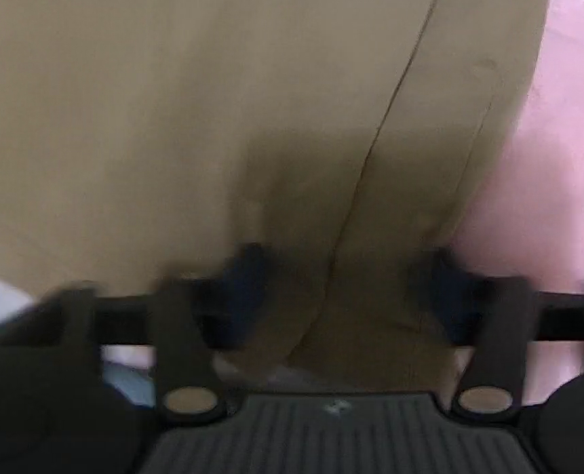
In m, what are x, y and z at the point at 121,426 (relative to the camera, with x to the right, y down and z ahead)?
(-0.021, 0.024, 0.057)

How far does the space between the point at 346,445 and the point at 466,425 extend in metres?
0.015

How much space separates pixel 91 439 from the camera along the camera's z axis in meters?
0.055

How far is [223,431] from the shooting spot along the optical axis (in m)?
0.059

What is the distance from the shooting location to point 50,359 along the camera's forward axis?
6.7 cm

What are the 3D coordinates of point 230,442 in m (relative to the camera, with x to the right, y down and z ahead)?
(-0.008, 0.025, 0.057)

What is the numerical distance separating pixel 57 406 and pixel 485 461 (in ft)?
0.172

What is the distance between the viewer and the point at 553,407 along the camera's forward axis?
56 millimetres

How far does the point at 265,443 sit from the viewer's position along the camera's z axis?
0.188 ft

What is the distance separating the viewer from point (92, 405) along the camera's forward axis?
6.0 cm

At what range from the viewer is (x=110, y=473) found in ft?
0.166

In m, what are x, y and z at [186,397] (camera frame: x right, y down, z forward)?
(-0.014, 0.022, 0.065)

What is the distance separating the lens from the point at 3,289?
0.176 metres

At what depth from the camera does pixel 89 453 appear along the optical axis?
5.3cm

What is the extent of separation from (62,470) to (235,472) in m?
0.020
